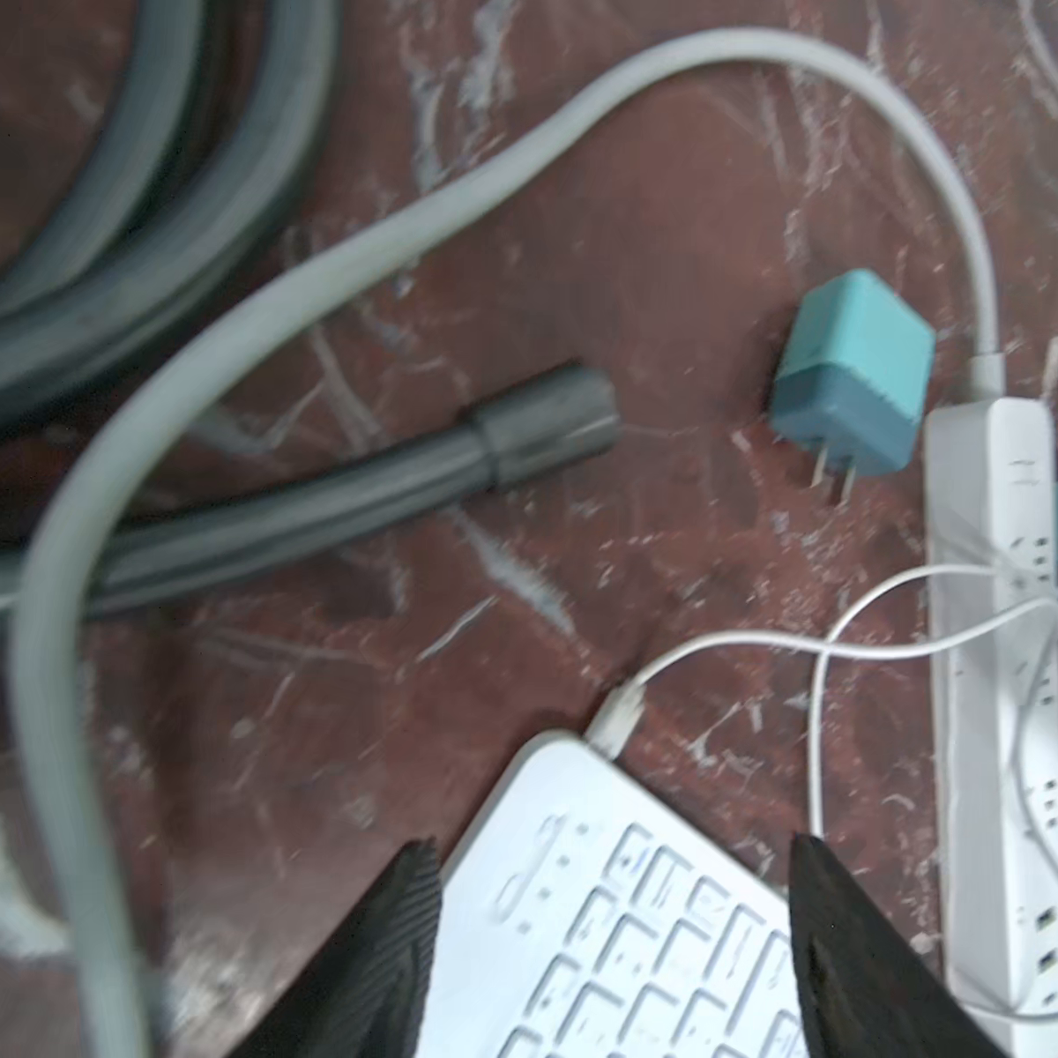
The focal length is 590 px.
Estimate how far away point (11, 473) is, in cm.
10.5
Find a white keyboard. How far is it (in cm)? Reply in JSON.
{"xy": [614, 938], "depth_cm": 15.5}
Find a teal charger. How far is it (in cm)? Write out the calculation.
Position in the image: (850, 387)
Edges: (784, 353), (925, 393)
Apparent size = √((925 − 784)² + (393 − 353)²) = 147 px
Actual size ≈ 4.5 cm
Depth = focal length × actual size ÷ apparent size = 590 × 4.5 ÷ 147 = 18.1 cm
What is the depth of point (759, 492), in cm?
18.7
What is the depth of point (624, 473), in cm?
16.4
